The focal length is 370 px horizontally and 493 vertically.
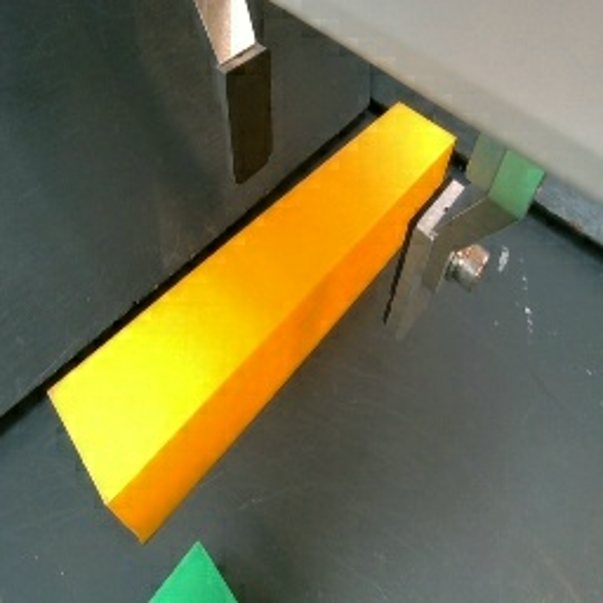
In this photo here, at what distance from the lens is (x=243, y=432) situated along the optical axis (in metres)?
0.150

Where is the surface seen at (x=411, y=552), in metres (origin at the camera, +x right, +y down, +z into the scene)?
(0.042, 0.067, 0.132)

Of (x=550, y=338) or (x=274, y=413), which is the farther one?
(x=550, y=338)

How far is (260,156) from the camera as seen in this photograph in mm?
152

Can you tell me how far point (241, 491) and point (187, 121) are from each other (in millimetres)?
127

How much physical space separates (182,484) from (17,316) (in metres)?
0.081

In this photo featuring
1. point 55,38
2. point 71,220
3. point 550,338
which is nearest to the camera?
point 55,38

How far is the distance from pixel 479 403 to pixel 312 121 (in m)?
0.150

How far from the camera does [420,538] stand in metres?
0.134

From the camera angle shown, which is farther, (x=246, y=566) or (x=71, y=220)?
(x=71, y=220)

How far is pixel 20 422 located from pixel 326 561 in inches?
5.00

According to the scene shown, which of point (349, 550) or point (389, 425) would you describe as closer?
point (349, 550)

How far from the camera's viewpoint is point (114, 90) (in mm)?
145

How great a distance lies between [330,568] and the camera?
0.128 m

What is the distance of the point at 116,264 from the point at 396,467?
13.5cm

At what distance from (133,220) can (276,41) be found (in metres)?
0.101

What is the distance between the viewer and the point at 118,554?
127 mm

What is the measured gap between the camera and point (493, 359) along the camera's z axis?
17.3cm

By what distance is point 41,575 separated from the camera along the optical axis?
0.402 feet

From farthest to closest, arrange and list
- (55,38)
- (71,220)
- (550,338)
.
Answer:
(550,338)
(71,220)
(55,38)

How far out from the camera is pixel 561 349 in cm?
17.8

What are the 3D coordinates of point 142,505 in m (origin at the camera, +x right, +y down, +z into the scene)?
(-0.048, 0.047, 0.115)

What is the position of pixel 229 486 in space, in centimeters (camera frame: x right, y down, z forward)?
(-2.5, 5.2, 14.0)
